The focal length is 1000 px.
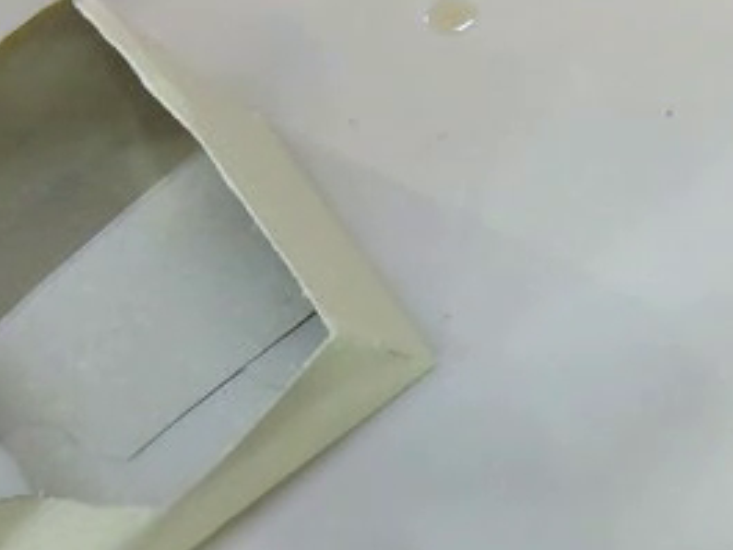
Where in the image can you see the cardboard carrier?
(65, 316)

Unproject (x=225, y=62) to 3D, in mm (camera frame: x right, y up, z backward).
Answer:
(-40, 60, -275)

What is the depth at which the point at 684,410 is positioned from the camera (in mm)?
229

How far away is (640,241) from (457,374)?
0.182 feet

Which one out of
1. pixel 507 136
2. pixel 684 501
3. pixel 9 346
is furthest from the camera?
pixel 9 346

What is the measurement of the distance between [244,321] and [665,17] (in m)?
0.134

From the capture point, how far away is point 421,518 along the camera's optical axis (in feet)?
0.788

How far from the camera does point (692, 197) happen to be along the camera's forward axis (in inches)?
9.31

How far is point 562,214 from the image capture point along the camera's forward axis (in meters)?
0.244

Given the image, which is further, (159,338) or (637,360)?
(159,338)

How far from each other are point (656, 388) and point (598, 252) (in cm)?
3.6

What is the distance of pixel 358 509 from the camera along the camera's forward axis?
0.244 meters

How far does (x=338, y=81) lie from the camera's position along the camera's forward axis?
26.5 cm

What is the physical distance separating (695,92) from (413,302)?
0.089m

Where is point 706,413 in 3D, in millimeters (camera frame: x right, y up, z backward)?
(81, -32, -227)

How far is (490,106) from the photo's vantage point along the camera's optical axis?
25.3 cm

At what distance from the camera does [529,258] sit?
0.244m

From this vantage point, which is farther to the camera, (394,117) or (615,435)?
(394,117)
